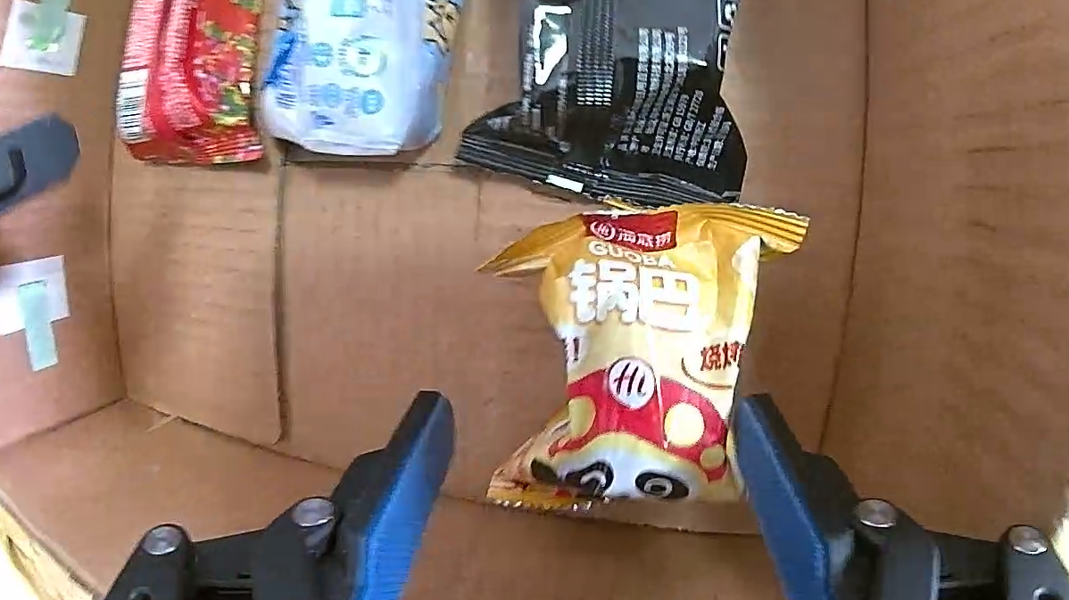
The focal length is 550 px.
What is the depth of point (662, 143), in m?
0.140
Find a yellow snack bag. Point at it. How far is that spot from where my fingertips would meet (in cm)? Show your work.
Where the fingertips would meet: at (595, 412), depth ≈ 12.9 cm
Yellow snack bag: at (650, 361), depth ≈ 11.7 cm
Forward = object depth - fingertip depth = 11.7 - 12.9 = -1.2 cm
Right of the fingertips ≈ 1.2 cm
Down from the fingertips ≈ -1.5 cm
Distance = √(forward² + right² + down²) = √((-1.2)² + 1.2² + (-1.5)²) = 2.3 cm
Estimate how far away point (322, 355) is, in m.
0.177
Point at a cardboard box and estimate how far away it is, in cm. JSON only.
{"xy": [981, 102], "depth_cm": 8.7}
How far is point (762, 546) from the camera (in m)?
0.159
